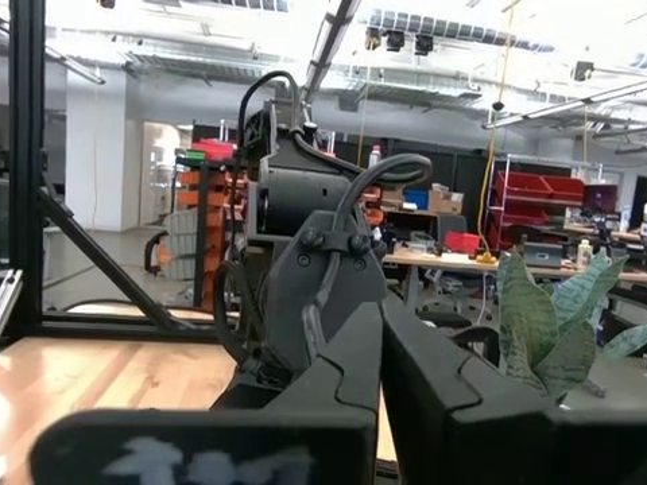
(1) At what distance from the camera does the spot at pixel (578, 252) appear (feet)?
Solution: 8.5
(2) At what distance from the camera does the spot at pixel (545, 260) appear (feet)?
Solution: 8.0
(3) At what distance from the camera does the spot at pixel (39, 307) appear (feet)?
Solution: 2.3
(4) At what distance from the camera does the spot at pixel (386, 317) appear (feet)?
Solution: 0.3
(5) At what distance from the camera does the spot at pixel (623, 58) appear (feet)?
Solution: 12.5
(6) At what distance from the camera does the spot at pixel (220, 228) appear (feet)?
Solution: 8.1
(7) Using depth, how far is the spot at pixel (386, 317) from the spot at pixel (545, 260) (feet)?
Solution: 8.8
